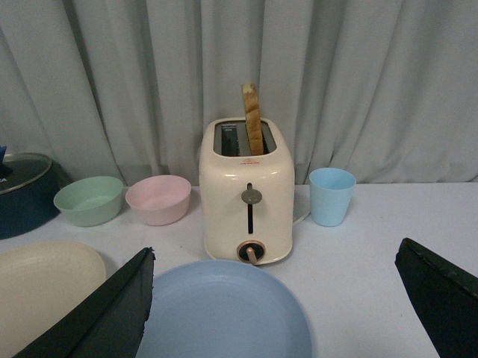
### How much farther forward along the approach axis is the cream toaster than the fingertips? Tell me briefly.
23.1 centimeters forward.

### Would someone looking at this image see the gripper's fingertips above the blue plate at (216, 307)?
Yes.

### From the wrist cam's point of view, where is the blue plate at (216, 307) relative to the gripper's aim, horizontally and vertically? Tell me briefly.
Move the gripper 3.7 centimeters left and 25.3 centimeters down.

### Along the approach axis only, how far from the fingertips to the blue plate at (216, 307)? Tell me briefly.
Looks like 16.8 centimeters.

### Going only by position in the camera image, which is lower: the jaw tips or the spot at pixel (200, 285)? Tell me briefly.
The spot at pixel (200, 285) is lower in the camera image.

